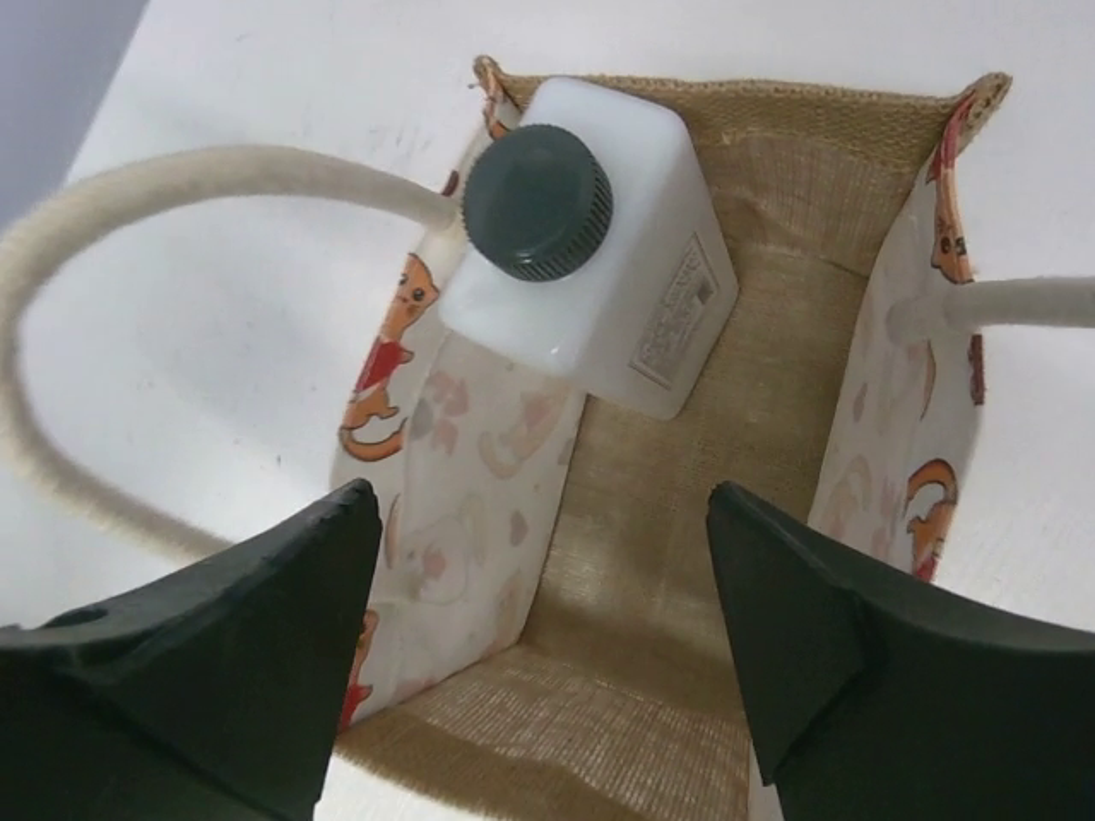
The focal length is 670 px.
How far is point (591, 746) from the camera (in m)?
0.211
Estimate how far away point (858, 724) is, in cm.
7.7
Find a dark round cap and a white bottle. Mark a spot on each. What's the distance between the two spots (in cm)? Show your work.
Dark round cap: pixel (538, 192), depth ≈ 15.5 cm
White bottle: pixel (594, 277), depth ≈ 16.4 cm
Gap across the image ≈ 2.3 cm
Depth gap = 16.4 − 15.5 = 0.9 cm
Total distance = √(gap across the image² + depth gap²) = √(2.3² + 0.9²) = 2.5 cm
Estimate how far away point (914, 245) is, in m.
0.174
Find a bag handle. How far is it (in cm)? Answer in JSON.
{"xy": [108, 200], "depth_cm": 11.4}
